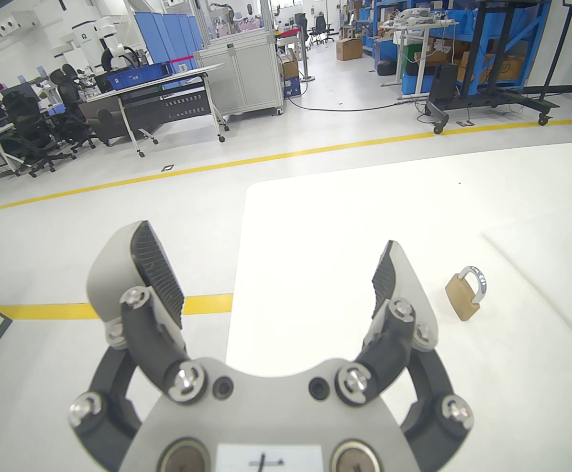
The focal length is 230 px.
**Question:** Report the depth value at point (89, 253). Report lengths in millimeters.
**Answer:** 1667 millimeters

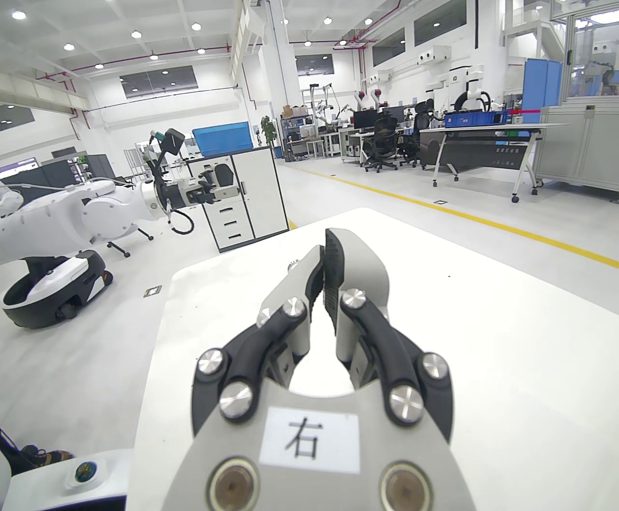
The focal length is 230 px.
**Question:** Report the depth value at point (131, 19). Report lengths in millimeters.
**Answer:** 3754 millimeters

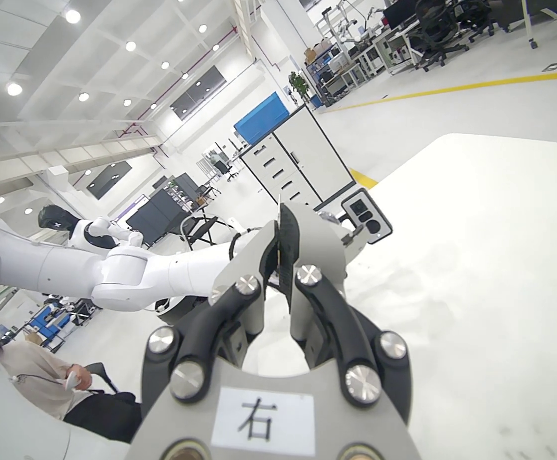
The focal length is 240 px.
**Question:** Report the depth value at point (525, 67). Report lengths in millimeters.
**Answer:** 2041 millimeters

